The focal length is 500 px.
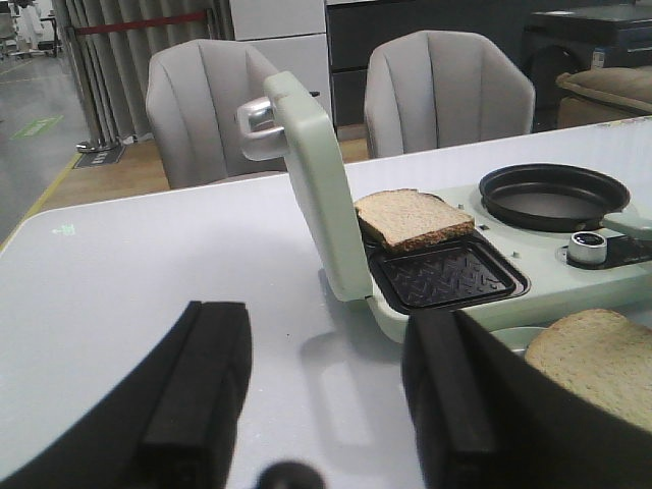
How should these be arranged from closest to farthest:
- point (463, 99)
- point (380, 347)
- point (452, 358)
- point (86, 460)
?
point (86, 460) → point (452, 358) → point (380, 347) → point (463, 99)

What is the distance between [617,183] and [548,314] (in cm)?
23.6

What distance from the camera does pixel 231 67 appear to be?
66.48 inches

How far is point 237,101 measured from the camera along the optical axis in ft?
5.61

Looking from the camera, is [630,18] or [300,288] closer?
[300,288]

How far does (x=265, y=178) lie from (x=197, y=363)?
0.85 m

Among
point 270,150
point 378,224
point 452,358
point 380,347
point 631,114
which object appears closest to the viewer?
point 452,358

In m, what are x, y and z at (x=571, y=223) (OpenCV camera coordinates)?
(0.260, 0.002, 0.535)

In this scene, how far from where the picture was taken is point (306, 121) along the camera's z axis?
14.35 inches

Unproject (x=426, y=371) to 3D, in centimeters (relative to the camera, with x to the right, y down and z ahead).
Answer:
(1.9, 2.9, 9.7)

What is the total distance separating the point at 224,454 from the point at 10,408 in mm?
477

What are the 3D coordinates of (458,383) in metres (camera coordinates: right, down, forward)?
(0.024, 0.029, 0.090)

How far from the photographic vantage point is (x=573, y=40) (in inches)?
80.59

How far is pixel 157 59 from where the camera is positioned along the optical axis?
5.257ft

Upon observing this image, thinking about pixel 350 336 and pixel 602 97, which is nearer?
pixel 350 336

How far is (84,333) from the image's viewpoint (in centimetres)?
55.5

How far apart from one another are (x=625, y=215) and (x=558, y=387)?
0.49m

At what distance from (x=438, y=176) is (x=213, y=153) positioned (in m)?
1.05

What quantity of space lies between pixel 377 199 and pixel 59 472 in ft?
1.92

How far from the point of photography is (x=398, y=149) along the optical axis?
1.42 metres

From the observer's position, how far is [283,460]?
389 mm

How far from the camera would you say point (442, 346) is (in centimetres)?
10.0

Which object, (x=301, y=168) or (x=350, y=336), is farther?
(x=350, y=336)
